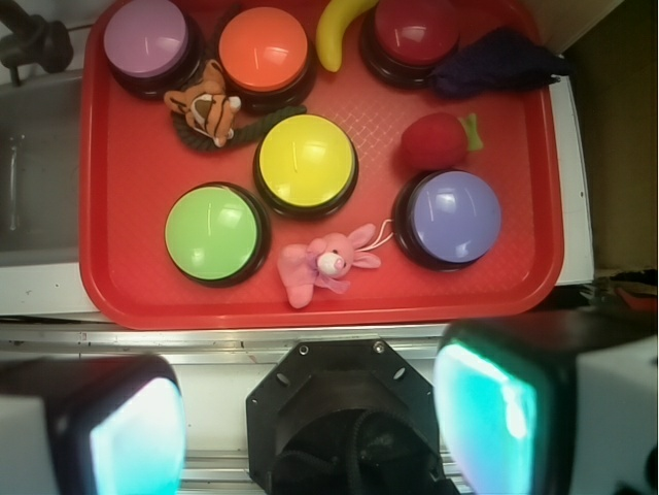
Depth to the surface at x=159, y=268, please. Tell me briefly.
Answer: From where the picture was taken, the surface at x=159, y=268 is about 29.0 cm away.
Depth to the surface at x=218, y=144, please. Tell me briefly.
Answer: From where the picture was taken, the surface at x=218, y=144 is about 26.9 cm away.
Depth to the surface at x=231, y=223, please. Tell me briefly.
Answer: From where the picture was taken, the surface at x=231, y=223 is about 26.0 cm away.
